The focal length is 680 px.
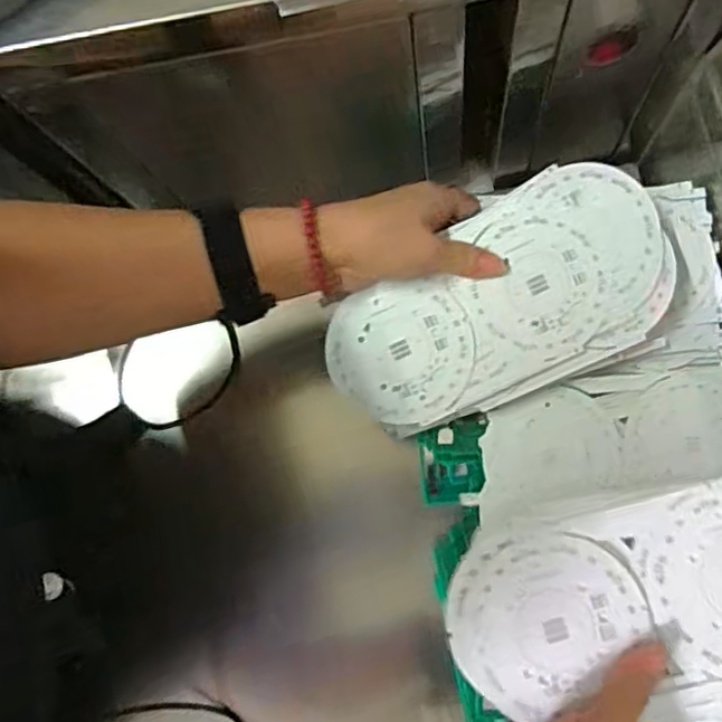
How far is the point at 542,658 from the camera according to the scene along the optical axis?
0.352 meters

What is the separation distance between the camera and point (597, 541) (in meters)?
0.354

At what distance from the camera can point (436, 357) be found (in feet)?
1.460

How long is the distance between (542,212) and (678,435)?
18.4cm

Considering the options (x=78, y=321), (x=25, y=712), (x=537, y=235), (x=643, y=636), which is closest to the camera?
(x=643, y=636)

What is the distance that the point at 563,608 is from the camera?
0.353 metres

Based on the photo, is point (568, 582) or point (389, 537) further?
point (389, 537)

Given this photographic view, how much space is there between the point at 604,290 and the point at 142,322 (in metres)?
0.282

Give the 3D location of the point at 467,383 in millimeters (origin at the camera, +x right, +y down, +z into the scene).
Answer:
(74, 14, 444)

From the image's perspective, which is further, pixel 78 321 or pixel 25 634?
pixel 25 634

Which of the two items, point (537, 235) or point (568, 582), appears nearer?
point (568, 582)

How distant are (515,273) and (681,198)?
164mm

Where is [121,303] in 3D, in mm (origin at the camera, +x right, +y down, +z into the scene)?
(-124, -32, 390)

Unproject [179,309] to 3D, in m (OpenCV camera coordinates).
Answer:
(-0.098, -0.030, 0.409)

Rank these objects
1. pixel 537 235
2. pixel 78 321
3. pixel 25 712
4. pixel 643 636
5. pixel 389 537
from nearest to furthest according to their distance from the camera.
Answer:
pixel 643 636
pixel 78 321
pixel 537 235
pixel 25 712
pixel 389 537

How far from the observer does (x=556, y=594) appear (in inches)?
13.96

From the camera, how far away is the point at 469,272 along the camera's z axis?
1.401 ft

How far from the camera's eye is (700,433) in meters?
0.452

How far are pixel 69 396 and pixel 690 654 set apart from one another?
0.548 m

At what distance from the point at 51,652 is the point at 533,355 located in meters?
0.397

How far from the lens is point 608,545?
352mm

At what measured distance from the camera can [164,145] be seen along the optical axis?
46.5 cm

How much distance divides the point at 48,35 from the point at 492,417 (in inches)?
13.26
